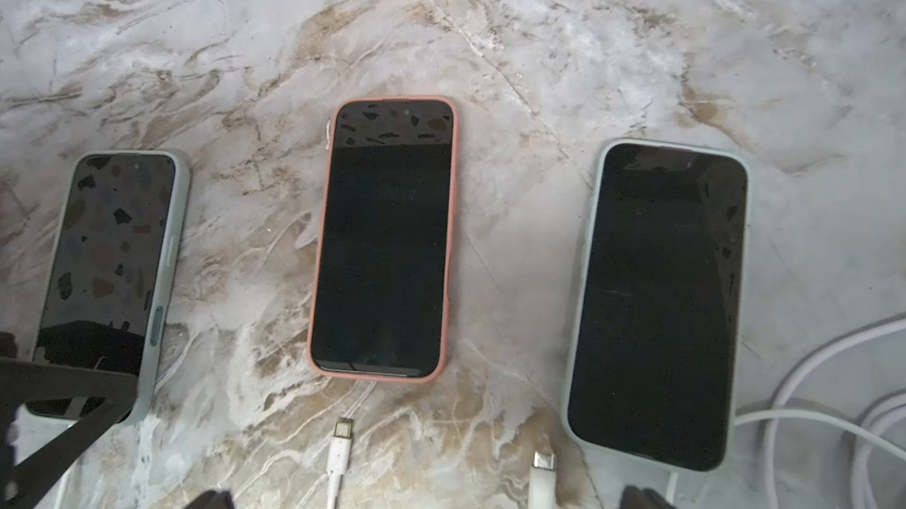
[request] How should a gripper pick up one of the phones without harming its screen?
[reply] Grip gently by the case's side edges
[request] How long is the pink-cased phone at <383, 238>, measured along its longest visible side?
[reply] 14.9 centimetres, roughly.
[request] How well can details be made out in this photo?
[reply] The picture is reasonably clear, though a little soft and grainy.
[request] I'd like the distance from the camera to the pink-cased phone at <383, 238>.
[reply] I'd estimate 22.4 centimetres.
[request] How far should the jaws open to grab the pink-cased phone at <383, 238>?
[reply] Just about 7.4 centimetres.
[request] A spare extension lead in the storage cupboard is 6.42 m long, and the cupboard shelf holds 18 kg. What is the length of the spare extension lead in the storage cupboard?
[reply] 6.42 m
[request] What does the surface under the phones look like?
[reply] Marble-patterned, with brown and white veining
